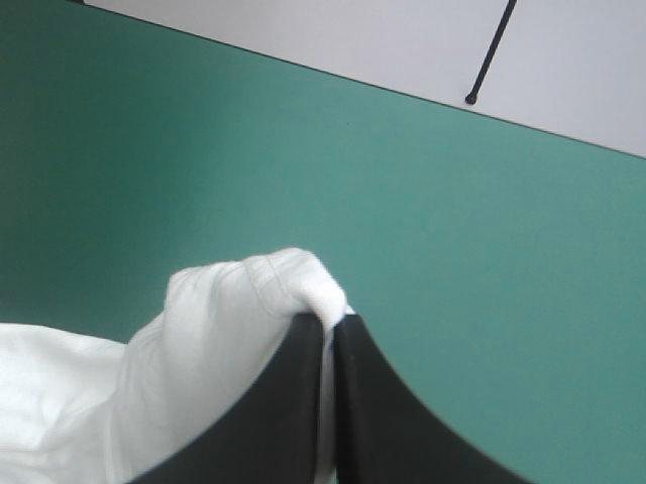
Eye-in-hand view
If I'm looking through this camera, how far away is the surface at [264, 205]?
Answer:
about 38.0 cm
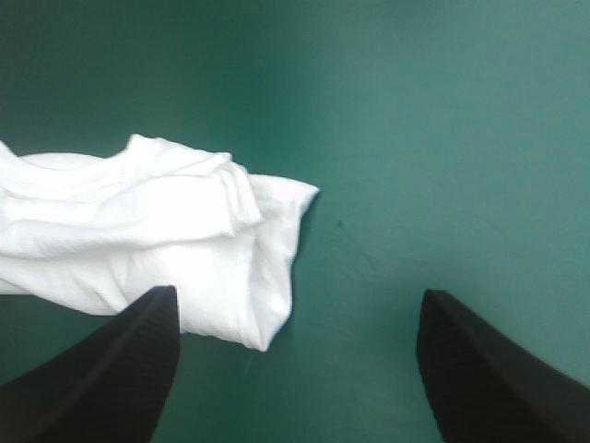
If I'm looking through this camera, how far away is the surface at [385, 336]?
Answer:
about 29.1 cm
